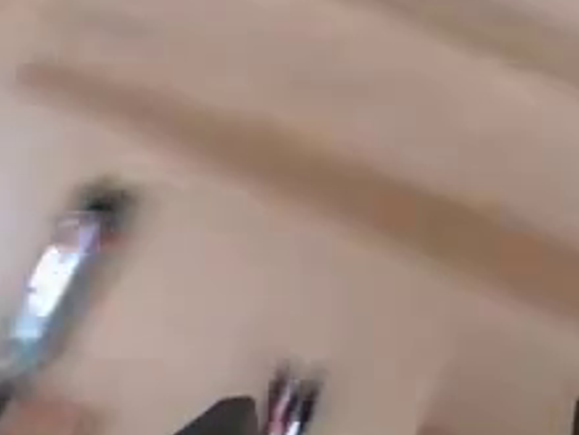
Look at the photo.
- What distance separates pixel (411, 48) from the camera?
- 18.1 centimeters
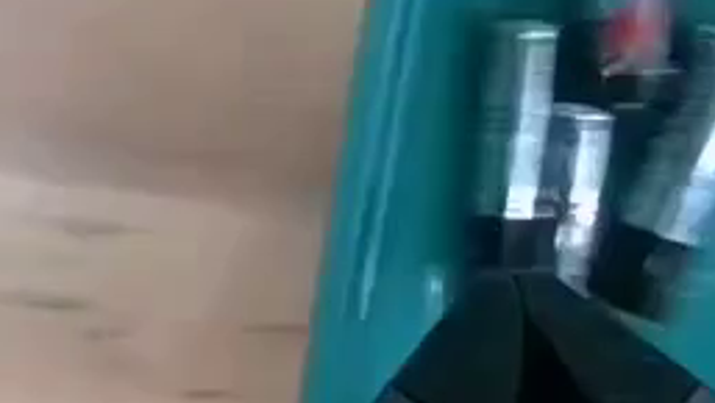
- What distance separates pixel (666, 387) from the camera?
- 7.2 centimeters
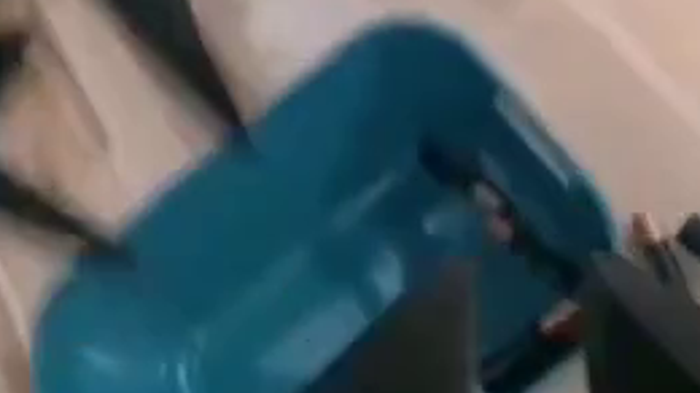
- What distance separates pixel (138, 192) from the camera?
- 45.7 centimeters
